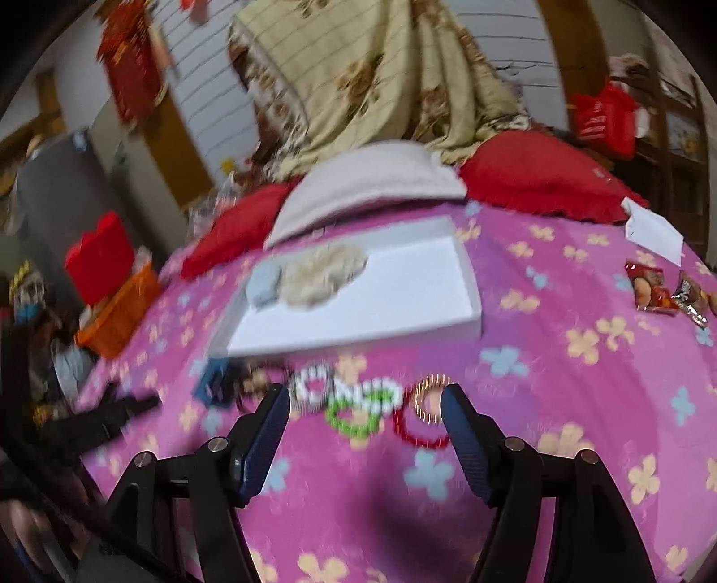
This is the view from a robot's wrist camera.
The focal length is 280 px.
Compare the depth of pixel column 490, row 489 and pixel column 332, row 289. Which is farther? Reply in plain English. From the camera's viewpoint, the farther of pixel column 490, row 489 and pixel column 332, row 289 is pixel column 332, row 289.
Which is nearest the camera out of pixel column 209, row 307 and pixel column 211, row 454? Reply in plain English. In this photo, of pixel column 209, row 307 and pixel column 211, row 454, the one closer to the camera is pixel column 211, row 454.
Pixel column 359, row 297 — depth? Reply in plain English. From where the picture was taken, pixel column 359, row 297 is about 35 cm away.
